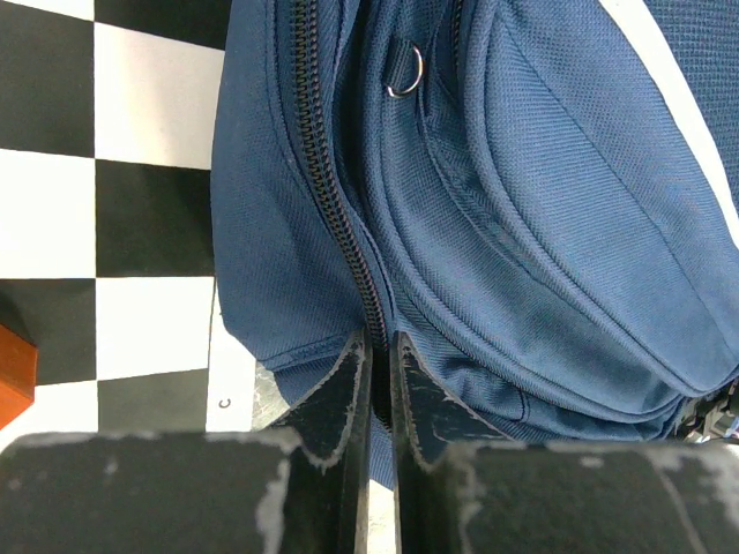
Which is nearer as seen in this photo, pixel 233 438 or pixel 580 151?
pixel 233 438

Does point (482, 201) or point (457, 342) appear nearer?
point (482, 201)

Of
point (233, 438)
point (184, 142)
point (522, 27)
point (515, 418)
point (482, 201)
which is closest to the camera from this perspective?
point (233, 438)

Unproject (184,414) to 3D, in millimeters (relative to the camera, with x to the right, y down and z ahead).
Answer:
(-70, 52, 191)

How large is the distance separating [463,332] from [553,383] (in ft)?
0.17

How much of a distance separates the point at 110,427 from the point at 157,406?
0.054 ft

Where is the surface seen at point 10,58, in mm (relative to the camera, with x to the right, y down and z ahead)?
(-93, -57, 132)

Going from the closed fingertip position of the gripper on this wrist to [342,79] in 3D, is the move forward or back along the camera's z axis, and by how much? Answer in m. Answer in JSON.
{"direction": "back", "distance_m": 0.022}

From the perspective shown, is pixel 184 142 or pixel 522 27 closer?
pixel 522 27

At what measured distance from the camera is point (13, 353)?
0.14 meters

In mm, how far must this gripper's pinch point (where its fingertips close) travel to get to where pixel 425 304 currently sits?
17

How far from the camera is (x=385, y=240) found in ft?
0.45

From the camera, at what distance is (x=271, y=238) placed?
0.14 m

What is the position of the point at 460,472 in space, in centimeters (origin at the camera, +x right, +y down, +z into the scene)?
(0.6, 1.3, 3.2)

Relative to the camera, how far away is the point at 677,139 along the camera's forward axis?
0.462ft

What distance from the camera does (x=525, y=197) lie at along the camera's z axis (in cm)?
13.2

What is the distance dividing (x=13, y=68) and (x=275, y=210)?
3.06 inches

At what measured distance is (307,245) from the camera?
134 millimetres

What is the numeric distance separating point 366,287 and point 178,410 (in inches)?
4.22

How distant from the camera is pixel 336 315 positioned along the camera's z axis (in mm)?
143

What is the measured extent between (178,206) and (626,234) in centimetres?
14.3

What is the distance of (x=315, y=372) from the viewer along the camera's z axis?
155 mm

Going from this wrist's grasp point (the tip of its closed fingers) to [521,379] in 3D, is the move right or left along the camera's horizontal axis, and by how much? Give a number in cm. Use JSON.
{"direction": "right", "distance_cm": 5.0}

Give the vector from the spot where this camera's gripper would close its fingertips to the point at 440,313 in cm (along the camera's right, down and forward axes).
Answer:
(1.8, -0.8, 0.3)

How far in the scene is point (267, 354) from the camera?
0.516 ft

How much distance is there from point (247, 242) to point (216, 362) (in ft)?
0.23

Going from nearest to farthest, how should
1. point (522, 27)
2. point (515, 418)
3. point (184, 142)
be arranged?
point (522, 27) → point (184, 142) → point (515, 418)
